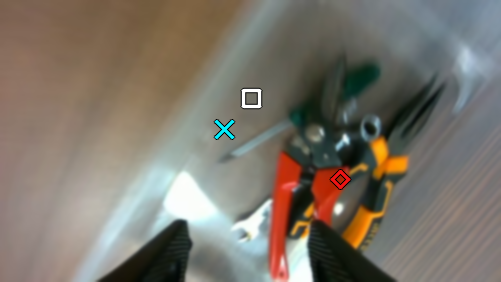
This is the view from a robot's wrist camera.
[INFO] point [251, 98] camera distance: 0.192 m.
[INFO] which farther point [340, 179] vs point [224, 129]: Point [224, 129].
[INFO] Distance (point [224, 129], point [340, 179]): 0.092 m.
